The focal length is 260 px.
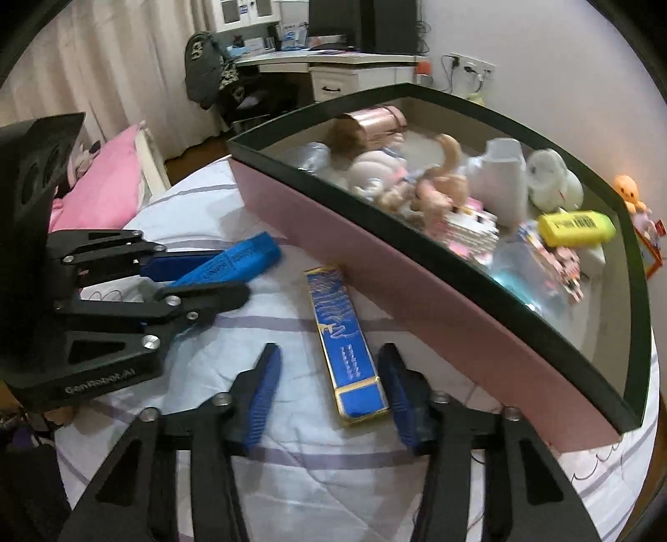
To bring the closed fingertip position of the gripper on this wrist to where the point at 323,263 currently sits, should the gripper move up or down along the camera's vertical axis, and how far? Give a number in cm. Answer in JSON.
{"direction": "up", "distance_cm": 4.9}

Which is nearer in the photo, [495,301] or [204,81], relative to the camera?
[495,301]

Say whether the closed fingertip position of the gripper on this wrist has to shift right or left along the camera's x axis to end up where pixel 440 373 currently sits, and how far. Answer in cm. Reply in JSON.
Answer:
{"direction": "right", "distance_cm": 5.2}

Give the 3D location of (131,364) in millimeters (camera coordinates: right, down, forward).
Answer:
(-72, 29, 71)

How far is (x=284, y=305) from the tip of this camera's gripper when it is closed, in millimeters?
36

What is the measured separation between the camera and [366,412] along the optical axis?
3.77 inches

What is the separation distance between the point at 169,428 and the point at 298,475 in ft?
0.195

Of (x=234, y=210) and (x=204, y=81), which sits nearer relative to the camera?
(x=234, y=210)

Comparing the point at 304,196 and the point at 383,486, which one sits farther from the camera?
the point at 304,196

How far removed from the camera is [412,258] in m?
0.090

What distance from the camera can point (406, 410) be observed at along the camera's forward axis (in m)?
0.076

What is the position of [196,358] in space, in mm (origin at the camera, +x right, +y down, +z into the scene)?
(-70, 39, 120)

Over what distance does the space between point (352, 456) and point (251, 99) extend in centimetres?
186.7

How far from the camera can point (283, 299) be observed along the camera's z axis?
0.138 metres

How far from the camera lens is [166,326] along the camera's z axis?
0.310ft

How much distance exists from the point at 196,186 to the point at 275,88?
1.757 metres

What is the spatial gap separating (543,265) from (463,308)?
0.082m

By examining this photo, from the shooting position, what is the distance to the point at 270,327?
129 millimetres

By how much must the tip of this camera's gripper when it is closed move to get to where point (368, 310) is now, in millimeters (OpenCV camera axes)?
(19, -24, 1)

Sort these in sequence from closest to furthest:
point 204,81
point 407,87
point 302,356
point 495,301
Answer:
point 495,301
point 302,356
point 407,87
point 204,81

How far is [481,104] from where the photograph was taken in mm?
791

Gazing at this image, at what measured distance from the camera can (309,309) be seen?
0.133 meters

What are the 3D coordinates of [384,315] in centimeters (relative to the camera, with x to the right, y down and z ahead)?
(2.8, 1.5, 12.8)

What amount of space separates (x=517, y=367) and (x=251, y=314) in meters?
0.128

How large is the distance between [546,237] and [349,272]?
0.417 ft

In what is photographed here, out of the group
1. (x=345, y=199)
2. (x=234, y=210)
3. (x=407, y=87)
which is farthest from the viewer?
(x=407, y=87)

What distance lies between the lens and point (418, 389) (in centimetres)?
8.3
